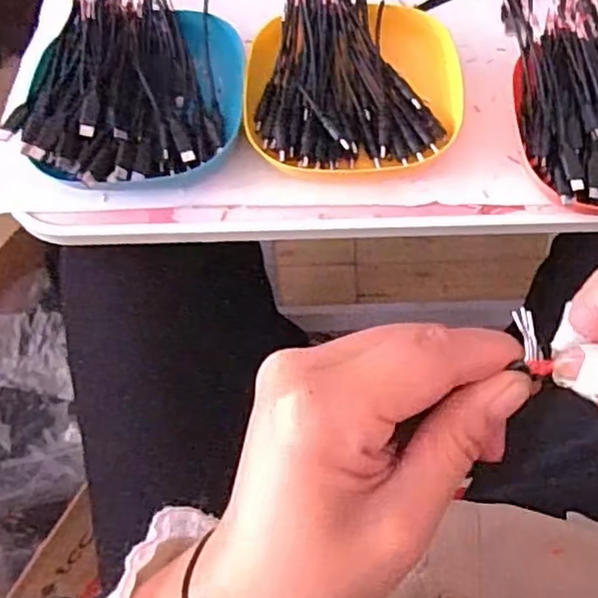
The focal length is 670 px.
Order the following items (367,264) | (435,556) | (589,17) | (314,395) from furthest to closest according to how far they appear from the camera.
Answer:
(367,264), (589,17), (435,556), (314,395)

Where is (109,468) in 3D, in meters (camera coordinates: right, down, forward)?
(-0.129, 0.116, 0.492)

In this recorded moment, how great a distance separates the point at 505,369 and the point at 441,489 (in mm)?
41

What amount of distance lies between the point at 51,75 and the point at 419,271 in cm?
62.1

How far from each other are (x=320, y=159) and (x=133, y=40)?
0.155 m

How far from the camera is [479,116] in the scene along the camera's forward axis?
1.445 ft

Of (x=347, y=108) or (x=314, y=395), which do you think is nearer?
(x=314, y=395)

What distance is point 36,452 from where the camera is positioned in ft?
2.376

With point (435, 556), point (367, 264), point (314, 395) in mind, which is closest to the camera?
point (314, 395)

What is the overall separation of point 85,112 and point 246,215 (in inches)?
4.60

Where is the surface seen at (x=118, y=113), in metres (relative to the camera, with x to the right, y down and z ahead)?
(-0.112, -0.116, 0.425)

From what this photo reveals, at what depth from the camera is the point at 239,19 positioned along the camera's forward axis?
1.594 ft

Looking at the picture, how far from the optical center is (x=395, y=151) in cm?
41.7

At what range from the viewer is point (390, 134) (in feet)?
1.367

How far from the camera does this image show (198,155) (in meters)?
0.421

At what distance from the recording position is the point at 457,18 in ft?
1.571

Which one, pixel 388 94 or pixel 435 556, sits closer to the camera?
pixel 435 556

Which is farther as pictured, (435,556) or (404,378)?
(435,556)

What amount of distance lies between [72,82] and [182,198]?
10.2 cm

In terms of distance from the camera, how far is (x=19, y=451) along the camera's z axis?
72.1cm

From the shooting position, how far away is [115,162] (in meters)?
0.413

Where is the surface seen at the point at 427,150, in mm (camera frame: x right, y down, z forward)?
(81, -94, 415)

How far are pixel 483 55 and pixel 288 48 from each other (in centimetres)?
14.3
